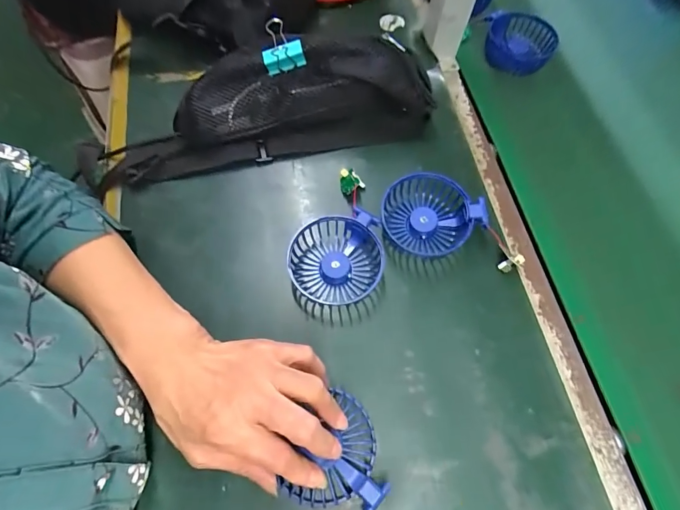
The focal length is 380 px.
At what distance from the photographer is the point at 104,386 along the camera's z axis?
10.64 inches

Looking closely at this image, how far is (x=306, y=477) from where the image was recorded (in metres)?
0.268

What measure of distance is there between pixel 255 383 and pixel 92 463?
10.9cm

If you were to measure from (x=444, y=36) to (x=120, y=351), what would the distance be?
480mm

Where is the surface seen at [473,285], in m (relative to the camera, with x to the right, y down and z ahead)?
(0.131, 0.030, 0.373)

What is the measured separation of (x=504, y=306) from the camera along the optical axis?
36.6cm

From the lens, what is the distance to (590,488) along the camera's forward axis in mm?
305

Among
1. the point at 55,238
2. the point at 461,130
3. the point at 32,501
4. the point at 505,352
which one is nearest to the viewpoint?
the point at 32,501

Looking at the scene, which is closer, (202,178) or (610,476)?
(610,476)

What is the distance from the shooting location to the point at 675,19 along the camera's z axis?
609 mm

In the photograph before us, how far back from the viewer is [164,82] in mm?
490

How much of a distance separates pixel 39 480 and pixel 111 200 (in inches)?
11.09

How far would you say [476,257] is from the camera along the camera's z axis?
381 mm

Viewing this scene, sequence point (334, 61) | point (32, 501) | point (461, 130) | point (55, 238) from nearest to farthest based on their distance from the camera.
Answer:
point (32, 501) → point (55, 238) → point (334, 61) → point (461, 130)

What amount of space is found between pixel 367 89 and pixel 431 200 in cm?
14.3

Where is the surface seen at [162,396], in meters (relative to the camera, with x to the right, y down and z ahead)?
(-0.124, 0.099, 0.266)

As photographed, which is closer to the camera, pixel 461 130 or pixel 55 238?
pixel 55 238

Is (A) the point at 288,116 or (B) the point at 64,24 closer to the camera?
(A) the point at 288,116

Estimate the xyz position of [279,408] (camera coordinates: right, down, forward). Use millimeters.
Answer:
(-39, 101, 250)

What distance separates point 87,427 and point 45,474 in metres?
0.034

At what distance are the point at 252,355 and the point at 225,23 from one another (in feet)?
1.460

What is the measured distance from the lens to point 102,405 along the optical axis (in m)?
0.263

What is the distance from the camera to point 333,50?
396 millimetres
